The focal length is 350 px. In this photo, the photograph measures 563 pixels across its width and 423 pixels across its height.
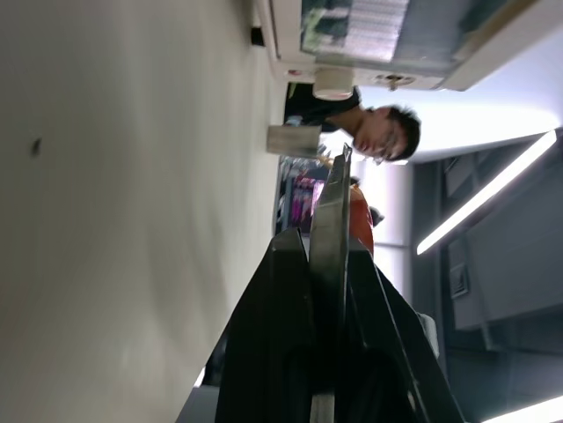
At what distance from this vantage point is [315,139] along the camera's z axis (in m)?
0.434

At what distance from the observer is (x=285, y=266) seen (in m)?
0.070

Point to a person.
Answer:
(377,132)

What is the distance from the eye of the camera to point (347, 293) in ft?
0.212

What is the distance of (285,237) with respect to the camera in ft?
0.258

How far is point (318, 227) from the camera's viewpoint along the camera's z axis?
0.232 ft

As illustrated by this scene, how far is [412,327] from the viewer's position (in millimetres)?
63

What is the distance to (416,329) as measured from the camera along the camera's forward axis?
0.206 feet
